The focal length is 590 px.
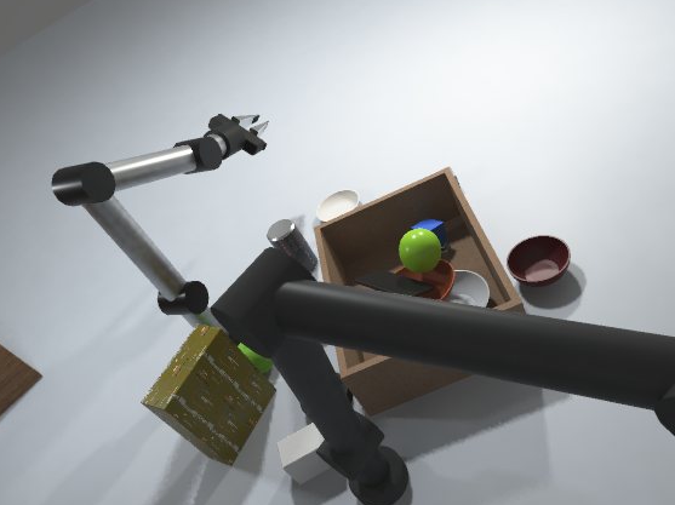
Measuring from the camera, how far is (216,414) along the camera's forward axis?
1002mm

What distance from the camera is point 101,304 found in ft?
5.22

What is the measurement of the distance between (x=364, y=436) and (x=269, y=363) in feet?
1.27

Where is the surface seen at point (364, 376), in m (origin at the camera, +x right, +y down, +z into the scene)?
(0.042, 0.193, 0.916)

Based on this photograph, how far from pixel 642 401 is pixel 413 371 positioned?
0.57 meters

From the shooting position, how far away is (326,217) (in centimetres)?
142.9

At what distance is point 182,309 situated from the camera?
1.13 m

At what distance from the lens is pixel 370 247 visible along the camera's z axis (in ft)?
4.13

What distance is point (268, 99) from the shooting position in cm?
207.2

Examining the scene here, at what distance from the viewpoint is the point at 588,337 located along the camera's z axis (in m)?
0.39

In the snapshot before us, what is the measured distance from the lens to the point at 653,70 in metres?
1.31

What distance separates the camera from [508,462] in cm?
82.7

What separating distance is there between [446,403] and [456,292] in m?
0.23

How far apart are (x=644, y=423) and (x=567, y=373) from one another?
50.2cm

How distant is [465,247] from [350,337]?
745 millimetres

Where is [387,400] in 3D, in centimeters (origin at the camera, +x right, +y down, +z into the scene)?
(8.2, 24.4, 96.3)

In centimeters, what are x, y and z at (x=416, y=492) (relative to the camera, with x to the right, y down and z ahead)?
(11.6, 35.4, 85.6)

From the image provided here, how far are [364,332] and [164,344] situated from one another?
1.00m
